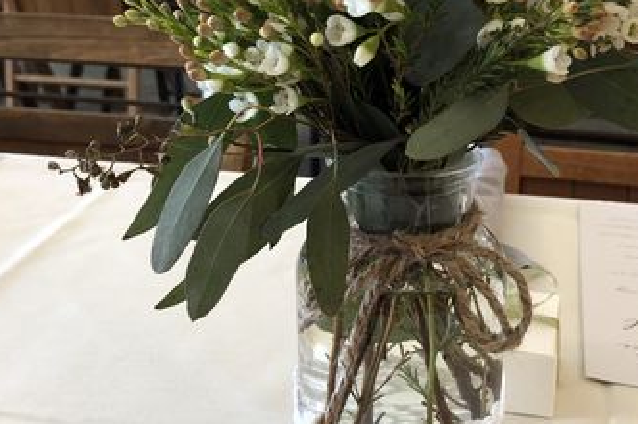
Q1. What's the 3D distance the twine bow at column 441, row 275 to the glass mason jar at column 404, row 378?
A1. Approximately 0.049 meters.

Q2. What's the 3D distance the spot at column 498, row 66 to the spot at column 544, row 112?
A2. Approximately 0.030 meters.

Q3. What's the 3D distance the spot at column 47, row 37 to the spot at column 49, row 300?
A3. Approximately 0.442 meters.

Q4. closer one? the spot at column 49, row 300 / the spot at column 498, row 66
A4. Looks like the spot at column 498, row 66.

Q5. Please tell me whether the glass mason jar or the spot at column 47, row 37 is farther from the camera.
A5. I think the spot at column 47, row 37.

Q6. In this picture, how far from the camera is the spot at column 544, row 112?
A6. The spot at column 544, row 112 sits about 0.561 meters away.

